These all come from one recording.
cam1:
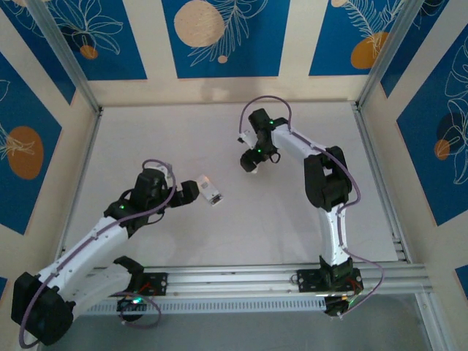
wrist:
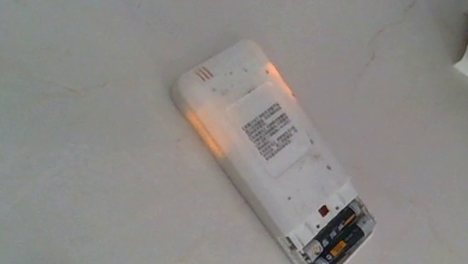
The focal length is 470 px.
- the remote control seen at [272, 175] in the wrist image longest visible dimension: 0.13m
